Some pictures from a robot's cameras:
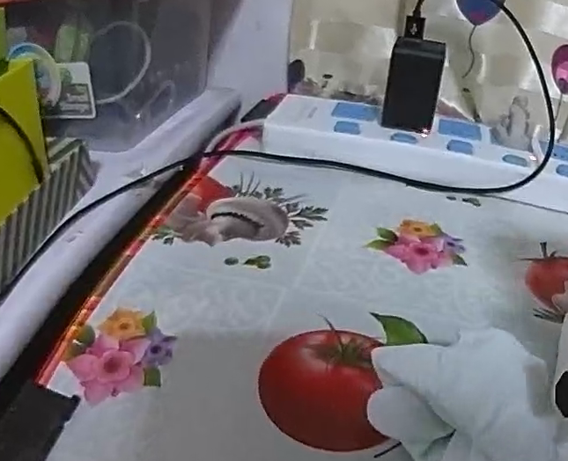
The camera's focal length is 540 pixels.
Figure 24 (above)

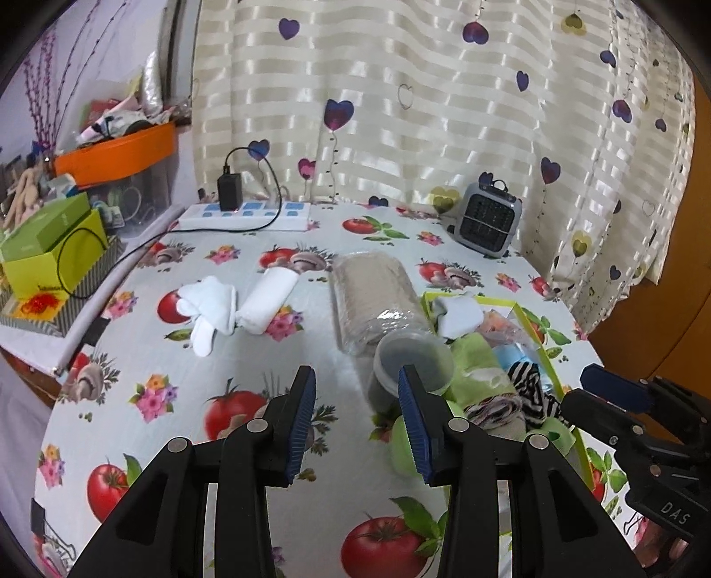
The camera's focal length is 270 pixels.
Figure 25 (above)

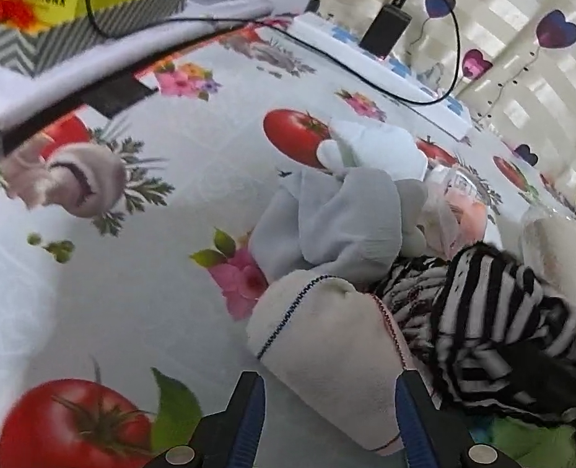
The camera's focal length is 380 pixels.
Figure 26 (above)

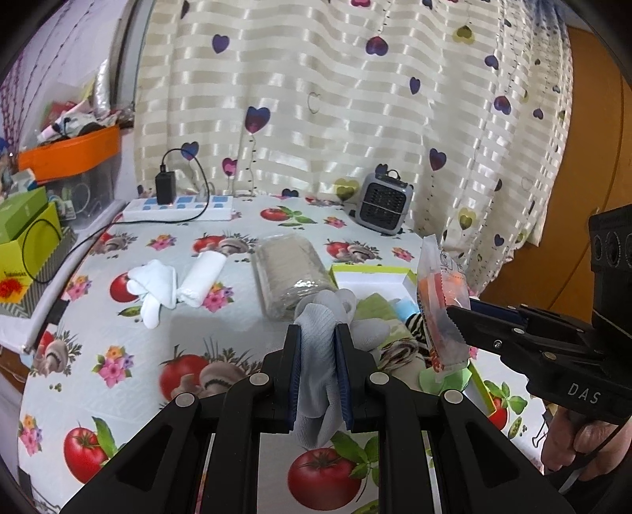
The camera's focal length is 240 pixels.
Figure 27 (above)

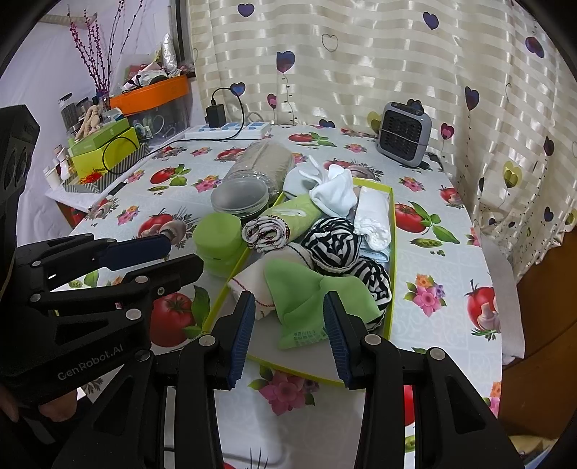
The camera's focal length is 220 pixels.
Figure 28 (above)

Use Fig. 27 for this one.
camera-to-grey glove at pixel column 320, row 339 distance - 110 mm
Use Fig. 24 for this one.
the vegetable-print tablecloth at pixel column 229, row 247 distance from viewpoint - 309 mm
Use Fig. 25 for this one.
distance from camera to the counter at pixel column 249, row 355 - 266 mm
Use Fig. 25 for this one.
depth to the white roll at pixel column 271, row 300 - 306 mm
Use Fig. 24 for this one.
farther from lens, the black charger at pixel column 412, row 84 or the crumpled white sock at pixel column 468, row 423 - the black charger
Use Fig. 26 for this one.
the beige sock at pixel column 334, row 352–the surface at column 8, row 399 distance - 125 mm
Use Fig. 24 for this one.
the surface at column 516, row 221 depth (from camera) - 346 mm
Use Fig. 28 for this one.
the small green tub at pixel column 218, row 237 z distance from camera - 205 mm
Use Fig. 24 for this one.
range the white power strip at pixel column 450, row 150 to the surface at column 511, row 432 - 248 mm
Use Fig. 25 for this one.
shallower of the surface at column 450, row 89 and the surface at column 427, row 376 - the surface at column 427, row 376
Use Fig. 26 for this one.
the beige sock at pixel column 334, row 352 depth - 126 mm
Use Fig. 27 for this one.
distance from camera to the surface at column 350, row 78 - 461 mm
